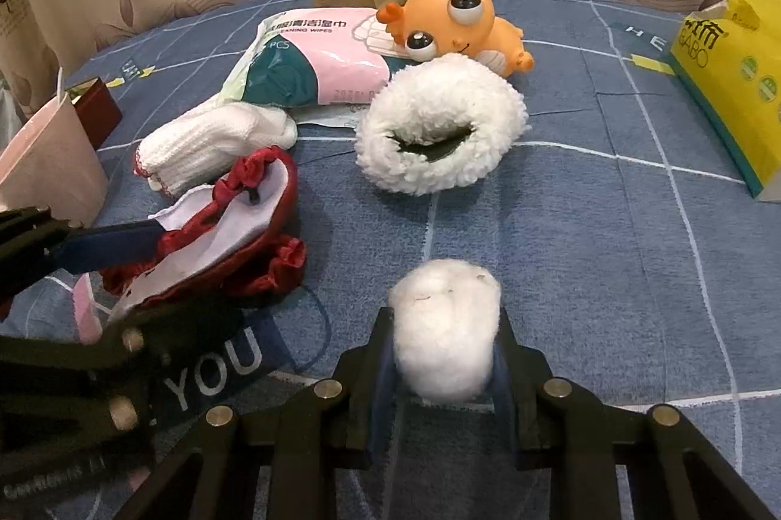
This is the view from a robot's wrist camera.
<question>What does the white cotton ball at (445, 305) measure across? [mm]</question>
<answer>29 mm.</answer>
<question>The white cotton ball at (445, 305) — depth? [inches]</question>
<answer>4.0 in.</answer>
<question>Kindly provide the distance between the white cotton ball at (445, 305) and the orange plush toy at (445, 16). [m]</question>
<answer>0.132 m.</answer>
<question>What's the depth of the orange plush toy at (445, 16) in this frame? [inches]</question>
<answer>6.0 in.</answer>
